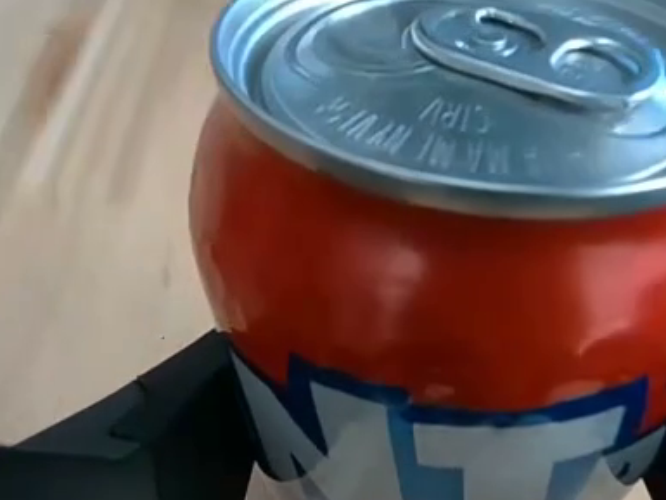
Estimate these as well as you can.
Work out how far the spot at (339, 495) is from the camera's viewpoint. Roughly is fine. 7 centimeters.
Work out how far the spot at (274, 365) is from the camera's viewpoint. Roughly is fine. 7 centimeters.
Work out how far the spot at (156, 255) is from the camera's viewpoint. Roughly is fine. 19 centimeters.
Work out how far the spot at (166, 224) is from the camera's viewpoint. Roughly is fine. 19 centimeters.
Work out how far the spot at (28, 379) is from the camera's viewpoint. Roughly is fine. 16 centimeters.
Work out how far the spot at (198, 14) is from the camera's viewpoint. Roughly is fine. 25 centimeters.
